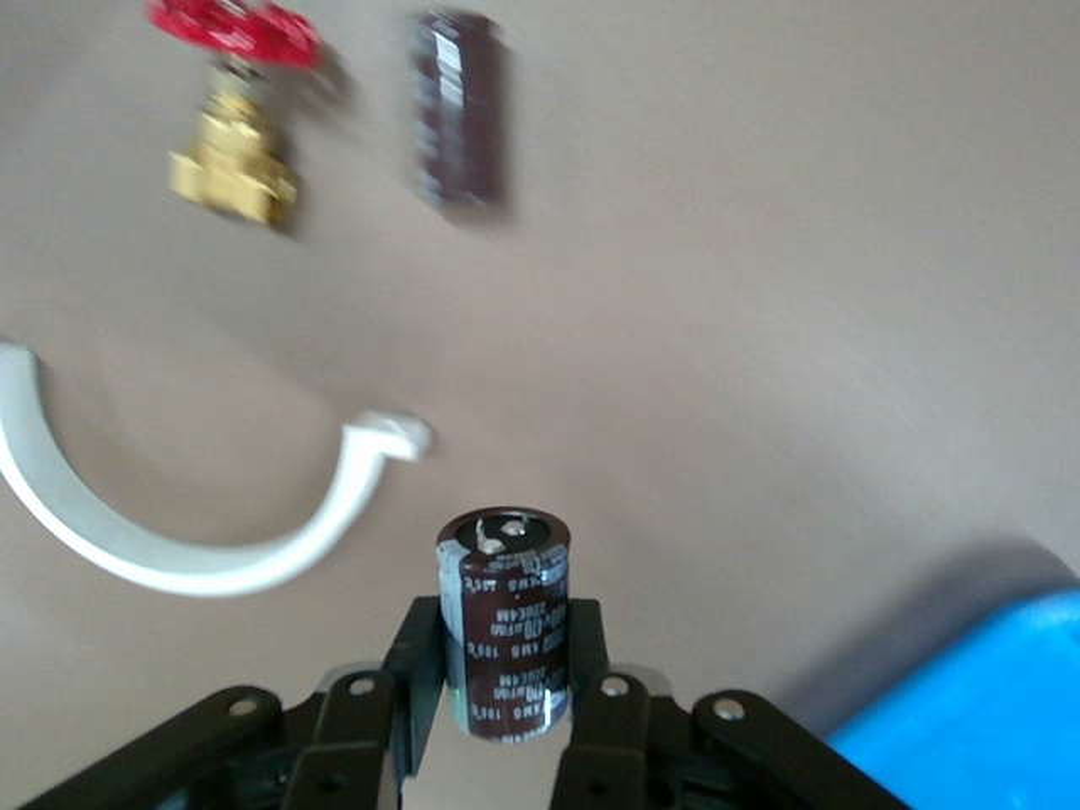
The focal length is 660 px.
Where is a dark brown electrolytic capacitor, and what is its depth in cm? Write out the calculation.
Position in the image: (502, 583)
Edge pixels: (503, 507), (503, 741)
Size in pixels = 741 - 507 = 234 px
True size: about 5.2 cm
Depth = focal length * true size / size in pixels = 660 * 5.2 / 234 = 14.7 cm
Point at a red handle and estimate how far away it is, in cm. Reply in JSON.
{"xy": [242, 29], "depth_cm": 20.5}
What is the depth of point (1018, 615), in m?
0.272
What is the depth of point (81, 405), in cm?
28.7
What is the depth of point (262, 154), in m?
0.239
